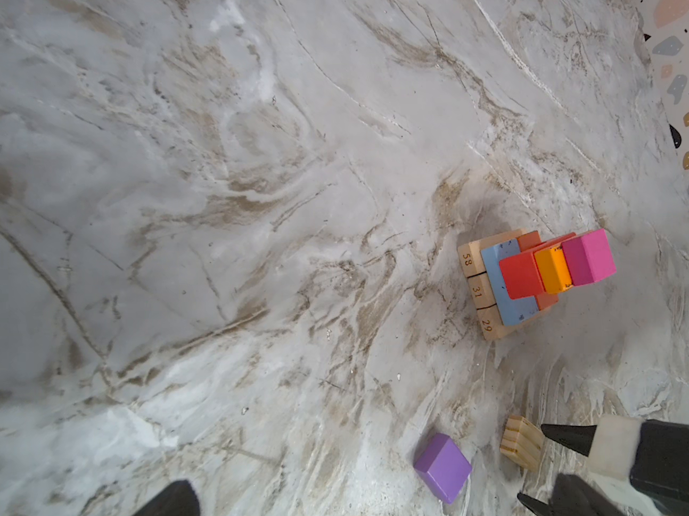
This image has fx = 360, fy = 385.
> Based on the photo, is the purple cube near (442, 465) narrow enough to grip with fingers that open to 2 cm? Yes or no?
No
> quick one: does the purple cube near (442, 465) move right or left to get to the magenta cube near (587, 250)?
Right
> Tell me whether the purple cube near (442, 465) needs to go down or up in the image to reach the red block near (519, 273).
Up
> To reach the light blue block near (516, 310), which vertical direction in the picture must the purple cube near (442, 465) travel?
Up
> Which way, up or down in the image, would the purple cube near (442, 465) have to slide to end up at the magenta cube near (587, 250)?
Up
